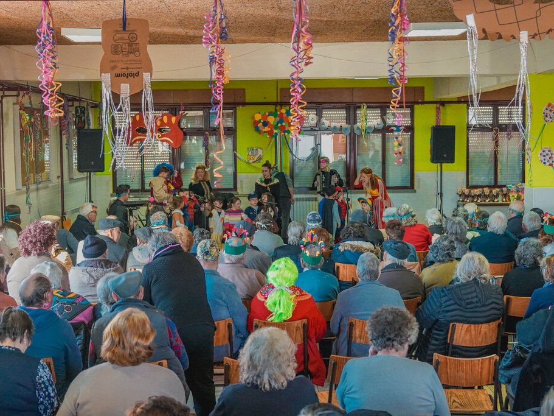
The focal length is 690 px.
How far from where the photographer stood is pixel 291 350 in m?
2.83

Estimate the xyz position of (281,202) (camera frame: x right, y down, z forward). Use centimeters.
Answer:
(9, -10, 1254)

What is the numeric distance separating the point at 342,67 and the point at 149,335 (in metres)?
7.85

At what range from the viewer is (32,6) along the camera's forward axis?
722 cm

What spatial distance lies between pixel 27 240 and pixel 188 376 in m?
1.81

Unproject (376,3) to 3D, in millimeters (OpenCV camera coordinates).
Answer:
(1058, -2162, 7370)

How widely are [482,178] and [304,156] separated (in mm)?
3873

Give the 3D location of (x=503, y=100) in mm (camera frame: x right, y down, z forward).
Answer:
(4756, -2251, 14650)

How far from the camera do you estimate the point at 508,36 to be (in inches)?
182

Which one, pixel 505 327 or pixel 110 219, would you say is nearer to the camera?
pixel 505 327

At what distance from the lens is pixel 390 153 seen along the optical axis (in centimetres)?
1472

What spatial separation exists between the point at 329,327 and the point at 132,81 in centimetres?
262

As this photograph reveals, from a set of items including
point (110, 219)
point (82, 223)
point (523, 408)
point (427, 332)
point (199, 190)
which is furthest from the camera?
point (199, 190)

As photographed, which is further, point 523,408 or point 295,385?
point 523,408

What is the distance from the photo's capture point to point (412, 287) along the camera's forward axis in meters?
5.12

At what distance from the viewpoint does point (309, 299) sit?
4516 mm

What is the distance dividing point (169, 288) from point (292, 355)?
4.86 ft

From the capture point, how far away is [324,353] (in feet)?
17.4

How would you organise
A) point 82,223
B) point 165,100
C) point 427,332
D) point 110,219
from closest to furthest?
point 427,332 → point 110,219 → point 82,223 → point 165,100

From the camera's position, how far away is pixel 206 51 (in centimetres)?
1023

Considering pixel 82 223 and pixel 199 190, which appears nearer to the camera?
pixel 82 223

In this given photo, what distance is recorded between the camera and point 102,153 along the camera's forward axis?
11.5 m

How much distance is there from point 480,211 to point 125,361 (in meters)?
5.90
